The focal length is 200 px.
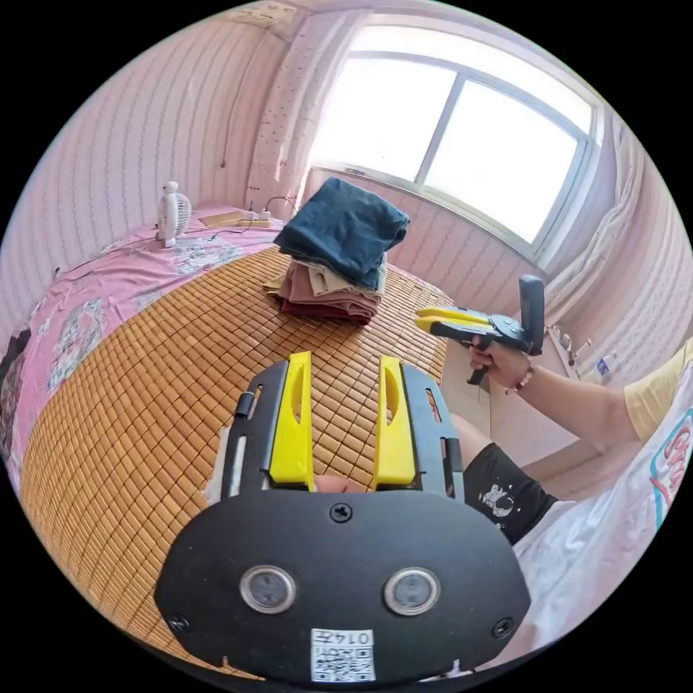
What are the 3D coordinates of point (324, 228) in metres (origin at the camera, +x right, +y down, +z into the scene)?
(-0.058, -0.286, 0.416)

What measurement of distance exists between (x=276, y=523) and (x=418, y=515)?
0.04m

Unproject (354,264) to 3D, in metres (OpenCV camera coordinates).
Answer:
(0.011, -0.194, 0.423)

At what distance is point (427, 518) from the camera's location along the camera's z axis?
0.04 m

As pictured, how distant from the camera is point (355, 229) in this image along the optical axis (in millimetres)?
430

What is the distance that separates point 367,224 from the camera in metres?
0.43

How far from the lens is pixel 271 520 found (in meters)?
0.04

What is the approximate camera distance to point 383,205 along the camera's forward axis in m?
0.42

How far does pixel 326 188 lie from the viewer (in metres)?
0.40

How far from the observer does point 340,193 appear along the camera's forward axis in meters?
0.41

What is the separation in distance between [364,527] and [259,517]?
2.8 centimetres

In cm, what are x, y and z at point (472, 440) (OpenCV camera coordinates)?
(29.5, 21.1, 40.9)

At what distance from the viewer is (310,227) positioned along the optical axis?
0.40 m

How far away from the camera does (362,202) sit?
42.2 centimetres
